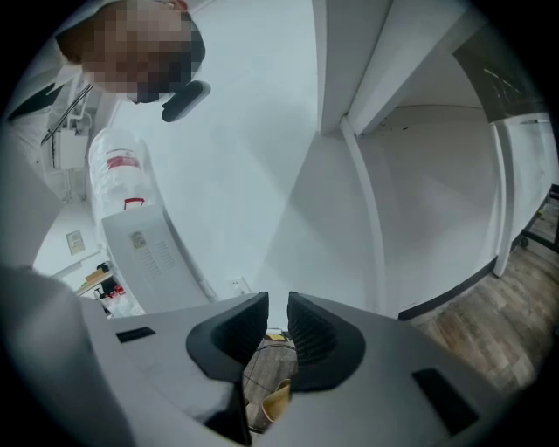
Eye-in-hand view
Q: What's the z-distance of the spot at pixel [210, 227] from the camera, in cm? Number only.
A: 45.9
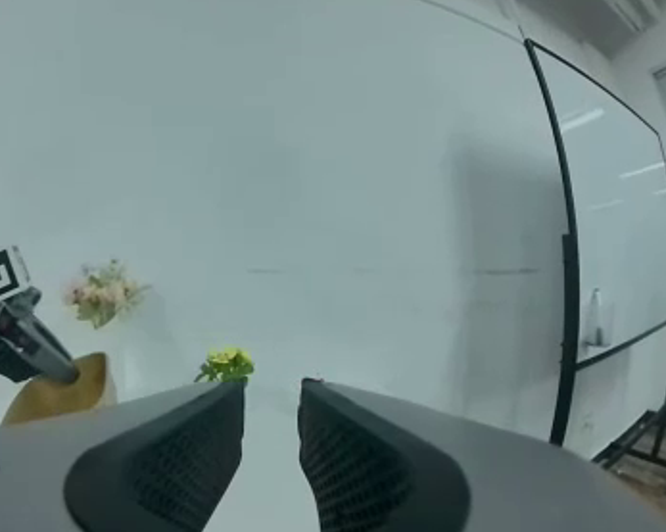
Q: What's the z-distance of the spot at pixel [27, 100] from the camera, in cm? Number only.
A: 47.6
